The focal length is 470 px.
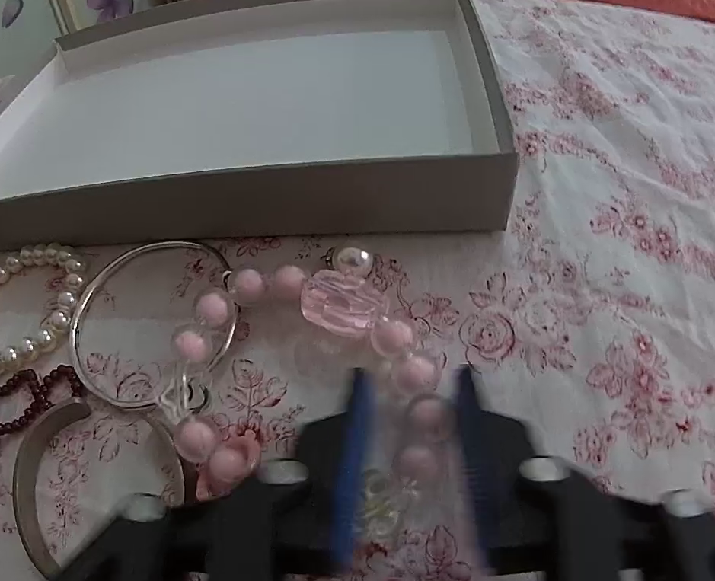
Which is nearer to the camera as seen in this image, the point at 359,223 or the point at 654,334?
the point at 654,334

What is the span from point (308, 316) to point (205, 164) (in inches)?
4.07

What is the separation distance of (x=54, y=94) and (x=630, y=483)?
0.41m

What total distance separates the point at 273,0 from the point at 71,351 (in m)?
0.25

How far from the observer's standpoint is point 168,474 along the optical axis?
121mm

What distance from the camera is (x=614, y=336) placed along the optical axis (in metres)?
0.13

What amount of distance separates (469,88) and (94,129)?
0.22 m

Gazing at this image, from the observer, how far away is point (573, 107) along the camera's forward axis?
202 millimetres

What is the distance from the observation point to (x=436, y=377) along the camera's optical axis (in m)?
0.13

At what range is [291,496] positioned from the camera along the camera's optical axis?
0.07 metres

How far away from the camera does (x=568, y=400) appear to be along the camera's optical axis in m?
0.12

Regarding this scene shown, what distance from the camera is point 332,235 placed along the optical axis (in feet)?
0.54

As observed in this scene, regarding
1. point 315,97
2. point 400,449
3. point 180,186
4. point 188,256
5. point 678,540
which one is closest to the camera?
point 678,540

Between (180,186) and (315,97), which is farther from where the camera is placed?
(315,97)

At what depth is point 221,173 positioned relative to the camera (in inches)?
5.53

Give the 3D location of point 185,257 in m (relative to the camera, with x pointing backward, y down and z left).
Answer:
(-0.169, -0.012, 0.065)

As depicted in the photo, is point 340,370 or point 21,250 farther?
point 21,250

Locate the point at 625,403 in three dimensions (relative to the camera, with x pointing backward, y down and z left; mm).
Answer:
(-116, 33, -75)

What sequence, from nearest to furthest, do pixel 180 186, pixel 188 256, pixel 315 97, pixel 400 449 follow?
1. pixel 400 449
2. pixel 180 186
3. pixel 188 256
4. pixel 315 97

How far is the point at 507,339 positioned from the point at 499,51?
0.635ft

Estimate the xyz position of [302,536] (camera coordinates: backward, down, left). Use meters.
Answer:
(-0.068, 0.040, 0.010)

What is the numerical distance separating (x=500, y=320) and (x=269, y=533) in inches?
3.83

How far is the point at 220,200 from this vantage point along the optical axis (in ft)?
0.49
